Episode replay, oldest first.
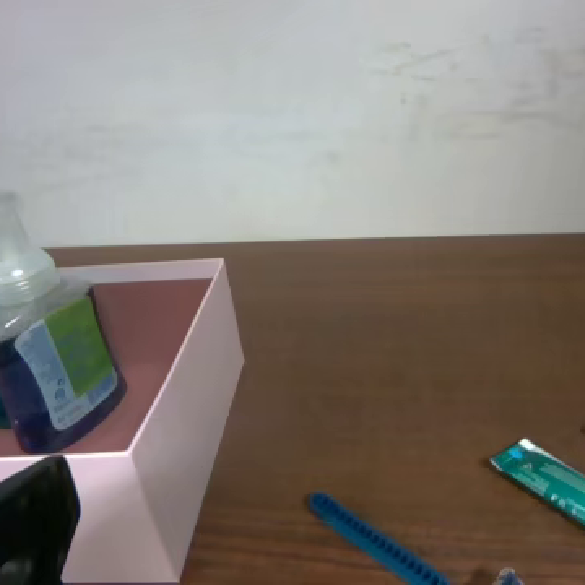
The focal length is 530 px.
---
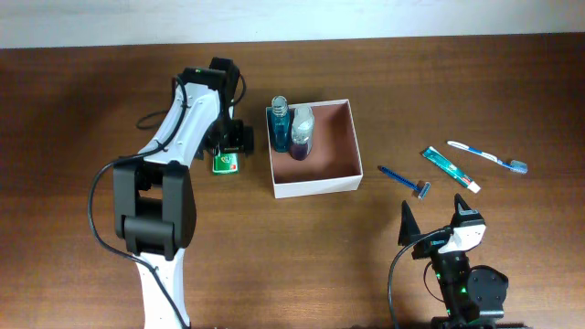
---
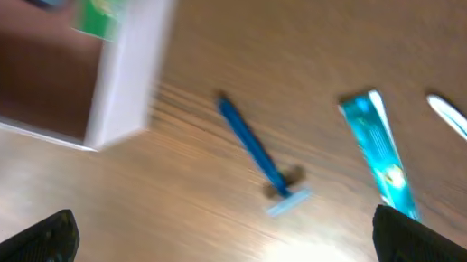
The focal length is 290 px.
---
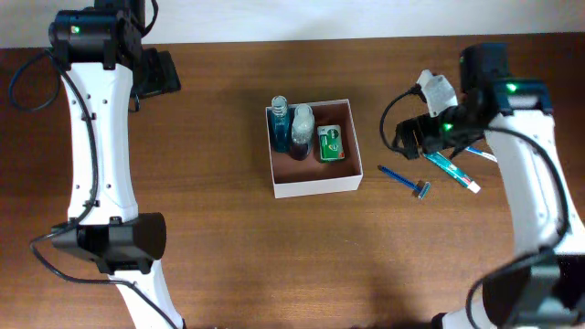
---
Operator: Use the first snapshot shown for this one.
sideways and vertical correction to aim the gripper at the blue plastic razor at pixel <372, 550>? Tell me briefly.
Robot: Jog 2.2 centimeters to the right and 15.8 centimeters down.
